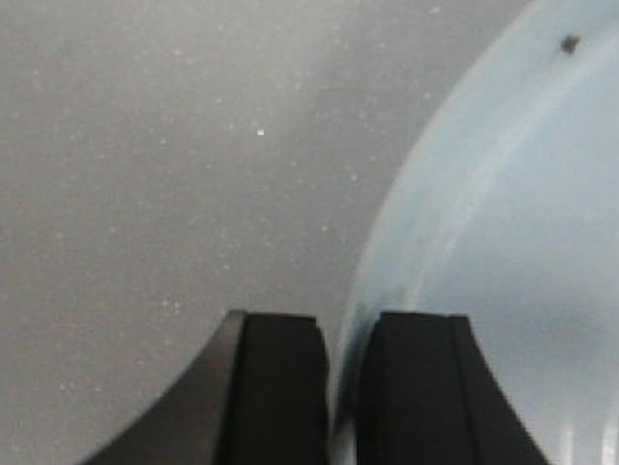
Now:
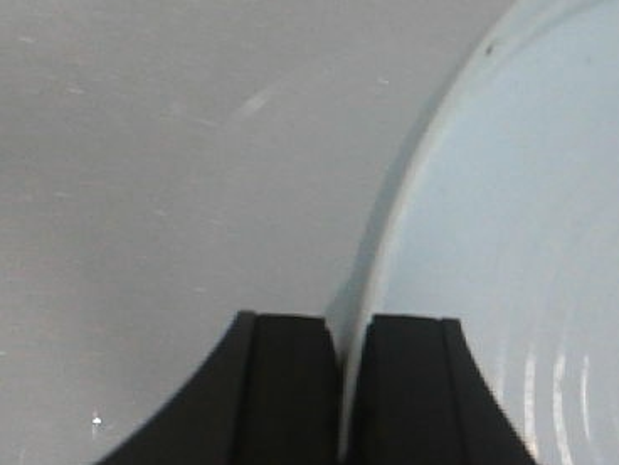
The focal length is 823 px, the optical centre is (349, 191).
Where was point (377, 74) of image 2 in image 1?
out of view
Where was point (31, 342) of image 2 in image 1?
out of view
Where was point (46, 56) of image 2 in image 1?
out of view
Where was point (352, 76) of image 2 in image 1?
out of view
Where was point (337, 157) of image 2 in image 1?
out of view
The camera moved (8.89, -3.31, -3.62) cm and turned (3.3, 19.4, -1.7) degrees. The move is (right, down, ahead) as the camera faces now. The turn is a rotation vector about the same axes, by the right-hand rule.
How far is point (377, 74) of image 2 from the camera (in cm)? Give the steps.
Match in image 1: out of view, so can't triangulate
Depth ≈ 21.1 cm
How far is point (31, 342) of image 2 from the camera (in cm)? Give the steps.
Match in image 1: out of view, so can't triangulate
Depth ≈ 18.1 cm
